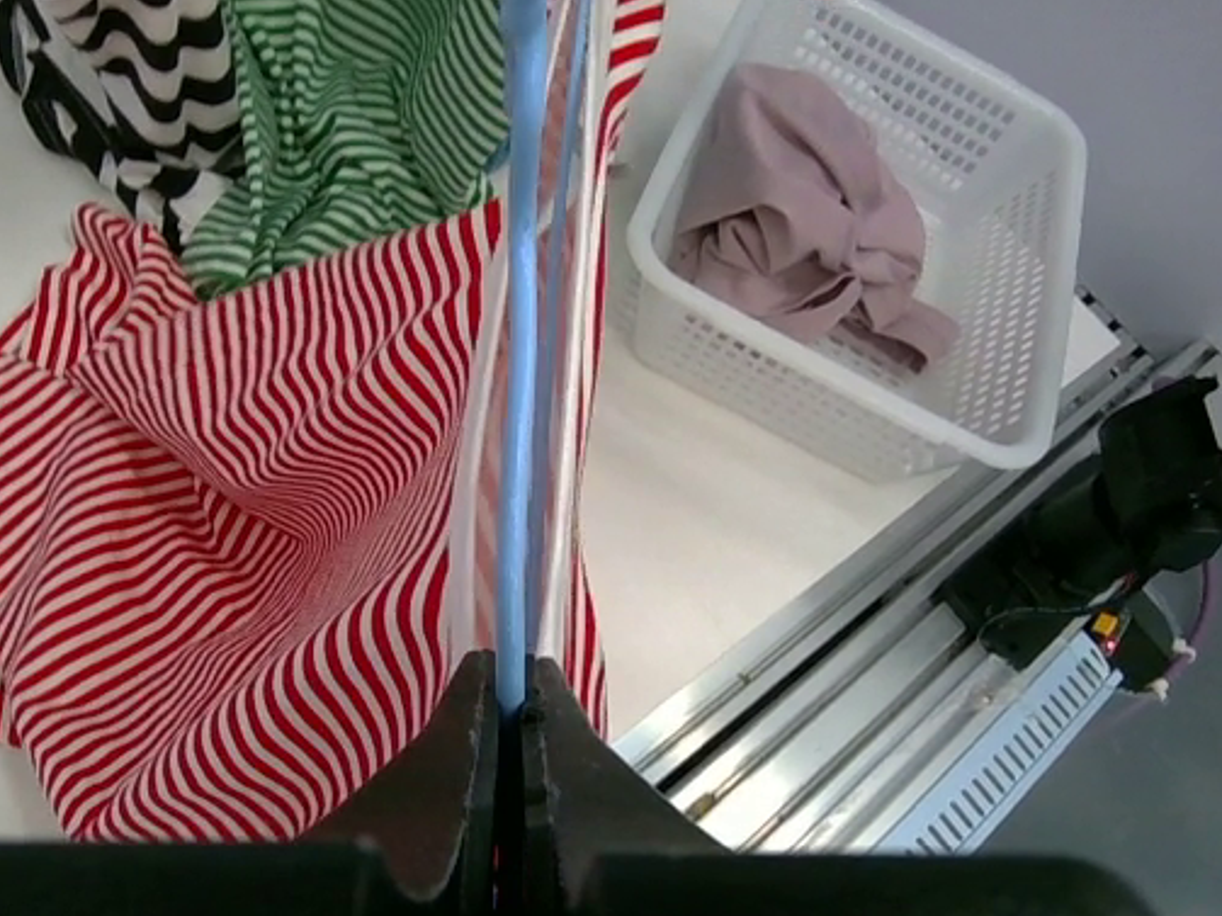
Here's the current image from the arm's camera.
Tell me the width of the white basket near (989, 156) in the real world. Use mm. 271 mm.
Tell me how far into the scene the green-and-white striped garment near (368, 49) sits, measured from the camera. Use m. 0.584 m.
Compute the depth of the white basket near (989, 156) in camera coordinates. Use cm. 70.3 cm.
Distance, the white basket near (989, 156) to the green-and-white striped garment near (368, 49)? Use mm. 461 mm.
